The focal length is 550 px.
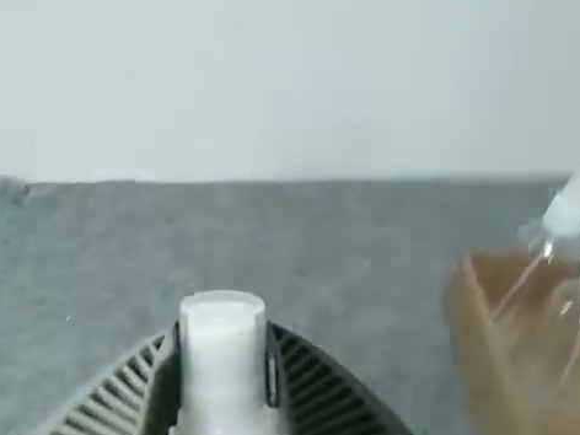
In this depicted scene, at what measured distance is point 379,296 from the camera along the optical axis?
367 mm

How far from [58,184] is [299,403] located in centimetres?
38.5

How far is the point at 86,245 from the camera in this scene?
15.21 inches

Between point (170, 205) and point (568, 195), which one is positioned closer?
point (568, 195)

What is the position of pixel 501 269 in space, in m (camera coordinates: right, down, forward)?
(0.134, 0.034, 0.362)

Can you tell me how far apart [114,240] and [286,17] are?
0.206 m

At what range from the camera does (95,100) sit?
43.9cm

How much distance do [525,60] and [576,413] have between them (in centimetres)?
27.8

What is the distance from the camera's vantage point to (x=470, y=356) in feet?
1.079

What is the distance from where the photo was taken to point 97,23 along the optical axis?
40.8 cm

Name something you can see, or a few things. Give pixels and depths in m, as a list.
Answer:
- plain pale wall [253, 52]: 0.430 m

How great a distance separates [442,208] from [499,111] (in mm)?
117

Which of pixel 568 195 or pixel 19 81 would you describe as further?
pixel 19 81

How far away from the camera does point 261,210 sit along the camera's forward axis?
41.8 cm

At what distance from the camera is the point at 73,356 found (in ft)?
1.072

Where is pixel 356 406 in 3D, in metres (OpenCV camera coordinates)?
(0.012, 0.033, 0.095)

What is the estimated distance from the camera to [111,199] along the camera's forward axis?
0.420 meters
